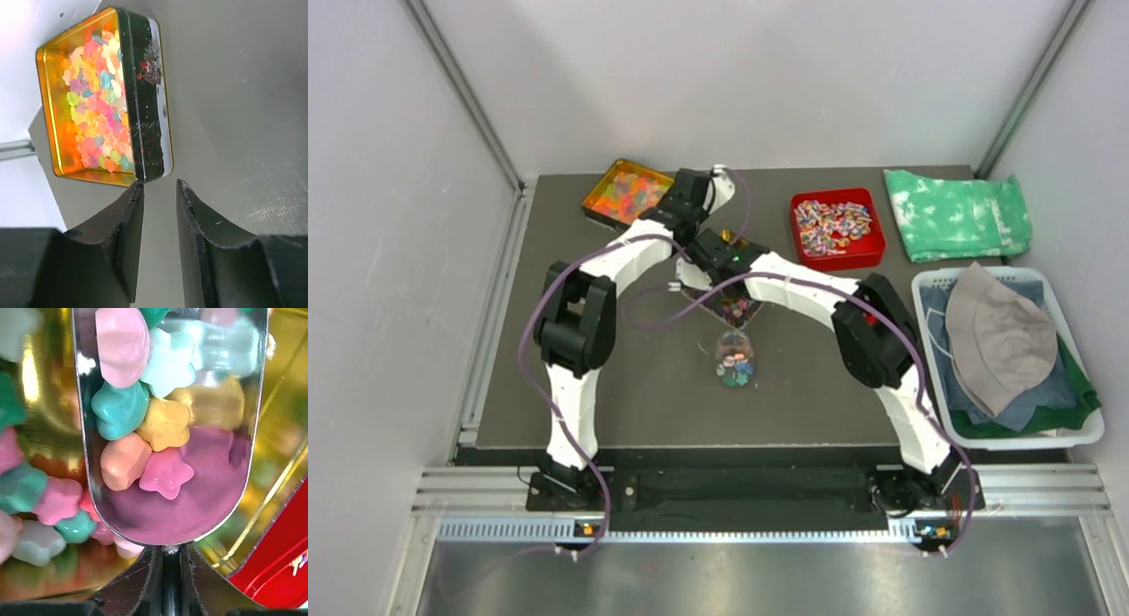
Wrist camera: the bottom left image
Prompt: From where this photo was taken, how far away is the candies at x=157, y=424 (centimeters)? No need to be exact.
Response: 12cm

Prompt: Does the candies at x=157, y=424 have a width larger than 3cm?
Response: no

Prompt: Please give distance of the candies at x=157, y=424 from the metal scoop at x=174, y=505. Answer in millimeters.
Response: 32mm

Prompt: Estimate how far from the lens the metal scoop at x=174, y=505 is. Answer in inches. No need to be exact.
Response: 5in

